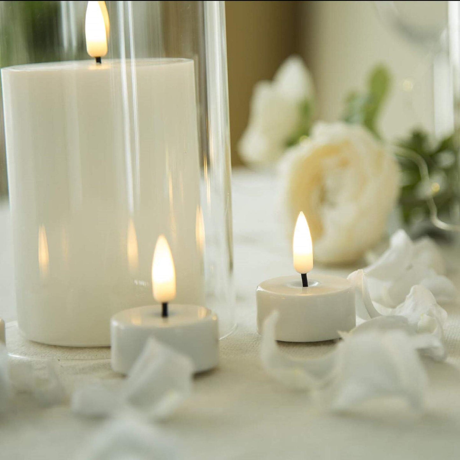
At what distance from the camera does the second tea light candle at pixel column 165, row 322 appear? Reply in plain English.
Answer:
It's 35.5 cm away.
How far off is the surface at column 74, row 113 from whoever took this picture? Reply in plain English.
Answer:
The depth is 39.2 cm.
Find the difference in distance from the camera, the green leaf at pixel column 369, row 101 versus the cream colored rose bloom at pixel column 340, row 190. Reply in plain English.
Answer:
The green leaf at pixel column 369, row 101 is farther by 9.2 cm.
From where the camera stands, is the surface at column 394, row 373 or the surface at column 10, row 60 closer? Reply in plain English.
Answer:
The surface at column 394, row 373 is nearer.
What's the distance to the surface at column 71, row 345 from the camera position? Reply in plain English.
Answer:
The surface at column 71, row 345 sits about 40.3 cm away.
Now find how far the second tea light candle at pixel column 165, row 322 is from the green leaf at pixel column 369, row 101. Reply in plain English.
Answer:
approx 34.3 cm
